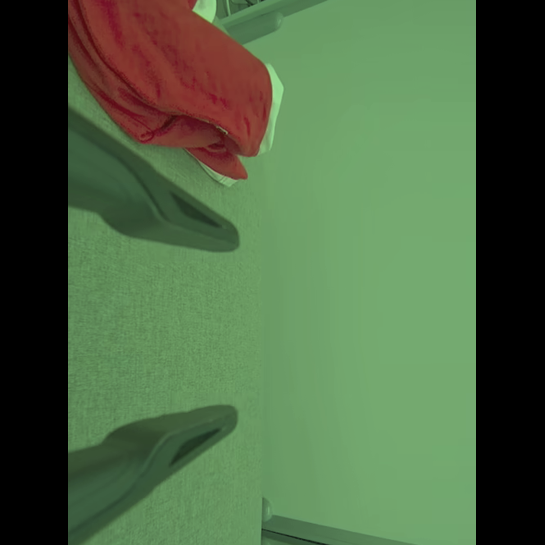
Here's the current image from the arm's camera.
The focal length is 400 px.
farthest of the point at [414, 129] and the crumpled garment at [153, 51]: The point at [414, 129]
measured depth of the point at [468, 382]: 59 centimetres
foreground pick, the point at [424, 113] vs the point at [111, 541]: The point at [111, 541]
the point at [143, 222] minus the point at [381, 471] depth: -52 centimetres
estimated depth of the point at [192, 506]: 28 centimetres
